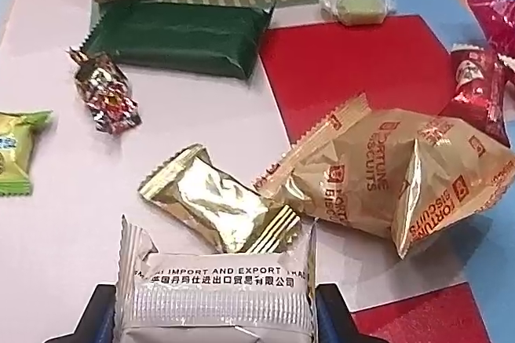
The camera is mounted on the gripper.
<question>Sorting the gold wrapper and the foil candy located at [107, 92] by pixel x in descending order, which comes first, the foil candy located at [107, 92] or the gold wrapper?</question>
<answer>The gold wrapper.</answer>
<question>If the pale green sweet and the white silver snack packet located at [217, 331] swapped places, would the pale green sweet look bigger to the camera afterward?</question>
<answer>Yes.</answer>
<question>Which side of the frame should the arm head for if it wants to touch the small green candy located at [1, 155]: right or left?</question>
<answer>Left.</answer>
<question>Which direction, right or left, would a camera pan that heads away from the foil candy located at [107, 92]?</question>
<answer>Right.</answer>
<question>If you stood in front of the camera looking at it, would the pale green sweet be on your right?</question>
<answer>No.</answer>
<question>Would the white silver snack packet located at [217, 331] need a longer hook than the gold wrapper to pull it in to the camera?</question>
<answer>No.</answer>
